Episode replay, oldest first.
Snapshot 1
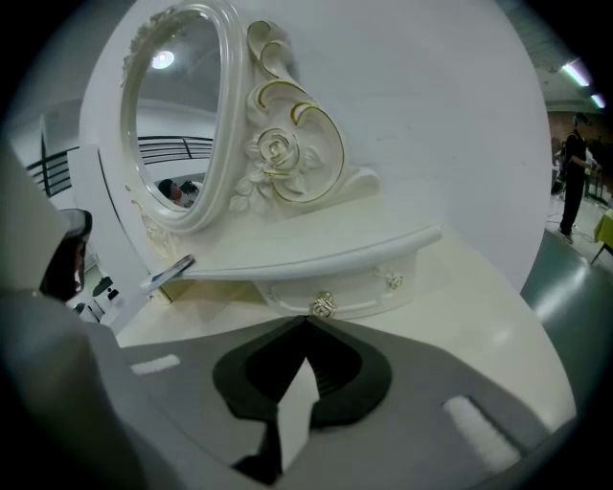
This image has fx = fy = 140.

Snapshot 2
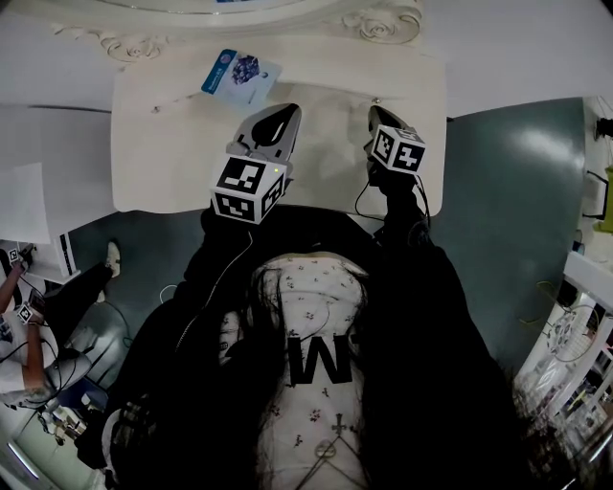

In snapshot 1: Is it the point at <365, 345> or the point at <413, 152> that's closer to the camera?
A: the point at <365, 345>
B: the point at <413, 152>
A: the point at <365, 345>
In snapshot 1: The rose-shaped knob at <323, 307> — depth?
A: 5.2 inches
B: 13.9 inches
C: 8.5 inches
A: 5.2 inches
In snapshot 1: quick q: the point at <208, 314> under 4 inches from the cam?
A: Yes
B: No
B: No
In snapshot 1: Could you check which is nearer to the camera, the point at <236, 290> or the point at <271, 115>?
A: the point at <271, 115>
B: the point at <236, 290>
A: the point at <271, 115>
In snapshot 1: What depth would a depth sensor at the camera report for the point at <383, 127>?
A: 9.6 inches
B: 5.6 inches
B: 5.6 inches
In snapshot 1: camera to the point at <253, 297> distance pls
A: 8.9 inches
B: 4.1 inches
A: 8.9 inches
